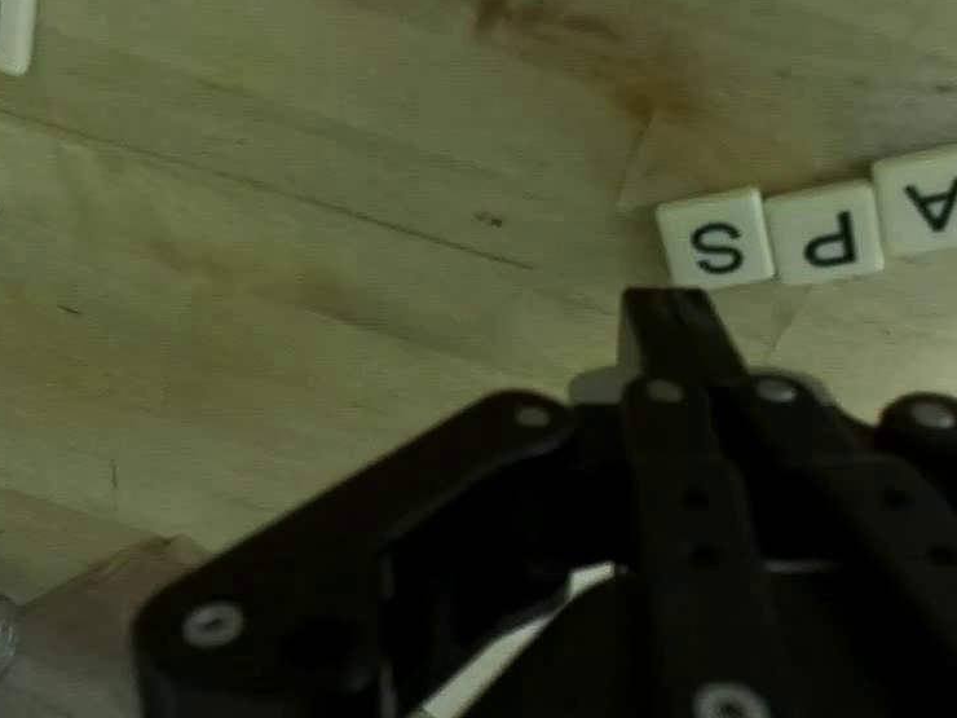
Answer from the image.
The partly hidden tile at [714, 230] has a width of two centimetres.
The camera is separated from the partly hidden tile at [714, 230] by eighteen centimetres.
